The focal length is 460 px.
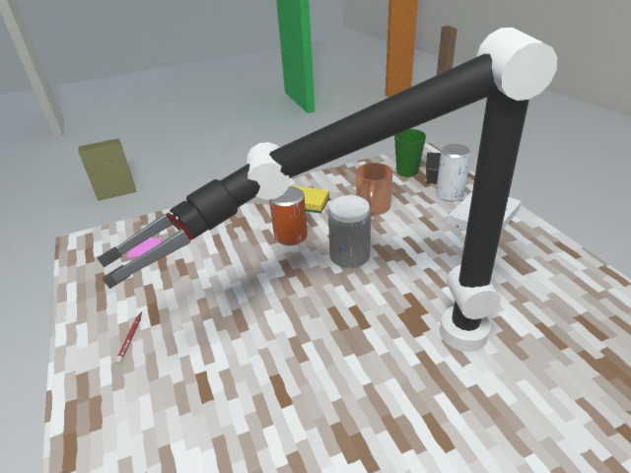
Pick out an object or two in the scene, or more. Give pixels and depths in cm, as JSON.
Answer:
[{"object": "can", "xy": [289, 217], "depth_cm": 94.4}, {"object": "mug", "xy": [375, 188], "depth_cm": 102.5}, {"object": "jar", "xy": [349, 231], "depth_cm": 86.2}]

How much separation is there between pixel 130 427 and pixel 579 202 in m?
2.615

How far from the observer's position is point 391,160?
4.185 ft

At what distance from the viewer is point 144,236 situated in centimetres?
66.2

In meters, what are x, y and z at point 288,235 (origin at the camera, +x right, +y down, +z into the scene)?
(-0.057, -0.003, 0.972)

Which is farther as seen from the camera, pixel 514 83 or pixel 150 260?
pixel 150 260

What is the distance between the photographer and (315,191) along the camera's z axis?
1.117 m

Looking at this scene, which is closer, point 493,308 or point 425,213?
point 493,308

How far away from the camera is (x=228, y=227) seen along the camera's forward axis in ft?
3.481

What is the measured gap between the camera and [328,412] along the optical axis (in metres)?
0.675

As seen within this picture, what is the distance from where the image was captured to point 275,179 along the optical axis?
649 millimetres

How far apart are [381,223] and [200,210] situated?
1.721 feet

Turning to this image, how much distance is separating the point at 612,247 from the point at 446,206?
5.370 ft

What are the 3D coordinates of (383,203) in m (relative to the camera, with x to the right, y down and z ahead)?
(0.155, -0.076, 1.053)

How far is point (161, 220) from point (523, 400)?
59.1 cm

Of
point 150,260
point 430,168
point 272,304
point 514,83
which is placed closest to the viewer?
point 514,83

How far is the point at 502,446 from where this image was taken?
621mm

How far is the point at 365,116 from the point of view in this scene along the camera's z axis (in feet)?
1.874
